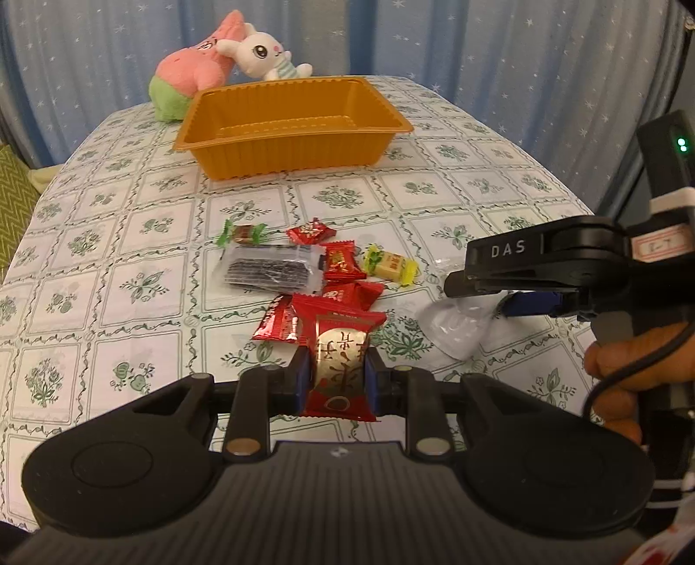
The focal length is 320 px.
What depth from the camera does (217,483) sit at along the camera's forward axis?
4.9 cm

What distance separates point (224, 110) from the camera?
44.0 cm

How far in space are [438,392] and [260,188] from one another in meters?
0.325

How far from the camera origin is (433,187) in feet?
1.222

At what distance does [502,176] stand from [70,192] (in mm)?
643

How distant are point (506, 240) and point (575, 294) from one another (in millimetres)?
57

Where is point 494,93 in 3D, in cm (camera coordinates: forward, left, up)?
(80.2, -48.0, 56.2)

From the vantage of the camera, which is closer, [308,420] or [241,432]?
[241,432]

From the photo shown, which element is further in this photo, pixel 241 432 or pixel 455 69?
pixel 455 69

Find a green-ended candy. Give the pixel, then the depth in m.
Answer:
(243, 234), 0.285 m

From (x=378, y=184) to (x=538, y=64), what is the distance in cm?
80.3

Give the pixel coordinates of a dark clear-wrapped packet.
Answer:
[269, 274]

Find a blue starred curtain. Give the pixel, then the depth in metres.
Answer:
(478, 44), 0.697 metres

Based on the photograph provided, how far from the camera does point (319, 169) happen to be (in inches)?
15.23

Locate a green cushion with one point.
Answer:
[13,209]

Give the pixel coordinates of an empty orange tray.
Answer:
(278, 165)

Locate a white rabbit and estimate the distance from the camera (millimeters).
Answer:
[261,52], 477 millimeters

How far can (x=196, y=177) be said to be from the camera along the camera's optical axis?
37.2cm

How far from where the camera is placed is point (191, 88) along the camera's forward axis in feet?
1.439

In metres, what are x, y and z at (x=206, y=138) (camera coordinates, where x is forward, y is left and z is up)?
(0.392, 0.182, 0.189)

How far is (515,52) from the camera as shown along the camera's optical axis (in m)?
0.677

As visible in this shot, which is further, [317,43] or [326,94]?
[317,43]

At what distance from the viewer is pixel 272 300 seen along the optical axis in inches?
9.56
